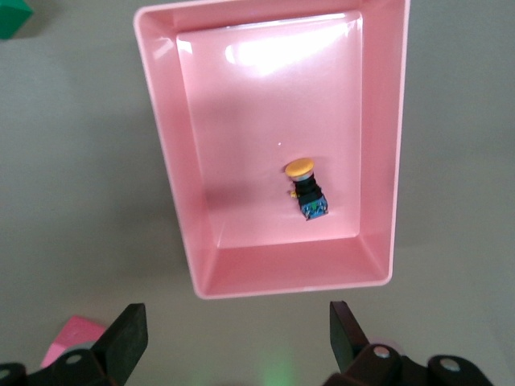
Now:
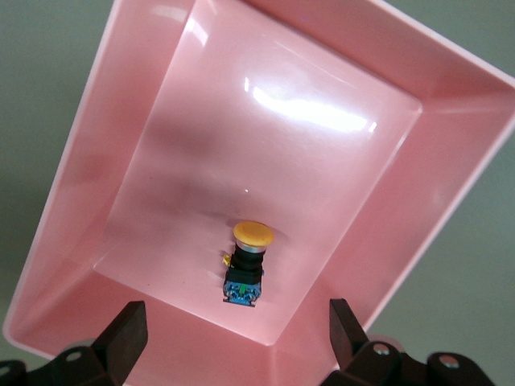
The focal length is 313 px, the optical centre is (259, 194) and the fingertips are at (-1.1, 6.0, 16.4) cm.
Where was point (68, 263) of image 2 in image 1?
[204, 251]
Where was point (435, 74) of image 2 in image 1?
out of view
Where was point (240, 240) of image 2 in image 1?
[293, 175]
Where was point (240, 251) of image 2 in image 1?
[297, 183]
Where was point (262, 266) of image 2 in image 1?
[317, 184]
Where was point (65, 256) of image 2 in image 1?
[200, 248]
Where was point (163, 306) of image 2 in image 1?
[273, 247]
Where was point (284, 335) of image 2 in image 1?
[362, 223]
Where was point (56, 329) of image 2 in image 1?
[222, 282]
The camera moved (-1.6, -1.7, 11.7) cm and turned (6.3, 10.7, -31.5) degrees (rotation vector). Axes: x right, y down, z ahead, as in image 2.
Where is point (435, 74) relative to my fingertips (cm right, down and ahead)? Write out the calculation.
Same point in image 1: out of view, so can't triangulate
Depth ≈ 21.6 cm
Right of the camera ≈ 12.3 cm
Down from the camera ≈ -8.4 cm
Offset = (right, down, depth) − fingertips = (12.3, -8.4, 21.6) − (-1.1, 6.0, 16.4) = (13.4, -14.4, 5.2) cm
If I closed now, would that point be between the fingertips? no
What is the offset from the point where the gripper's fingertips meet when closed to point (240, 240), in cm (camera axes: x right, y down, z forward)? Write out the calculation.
Same point in image 1: (293, 175)
Lens distortion: small
Corrected for the turn = (293, 175) rotated by (-6.3, -10.7, 31.5) degrees = (233, 213)
Shift in y = 213 − 240 = -27 px
Pixels from centre = 213 − 194 = 19 px
Depth = (focal length × move down − pixels from centre × move ahead) ÷ shift = (313 × (-1.7) − 19 × 11.7) ÷ (-27) = (-532.1 − 222.3) ÷ (-27) = -754.4 ÷ (-27) = 27.9 cm
Right of the camera = (x − centre x) × depth ÷ focal length = (240 − 259) × 27.9 ÷ 313 = -1.7 cm
Down from the camera = (y − centre y) × depth ÷ focal length = (240 − 194) × 27.9 ÷ 313 = 4.1 cm
Offset = (right, down, depth) − fingertips = (-1.7, 4.1, 27.9) − (-1.1, 6.0, 16.4) = (-0.6, -1.9, 11.5) cm
If I closed now, would that point be between the fingertips? no
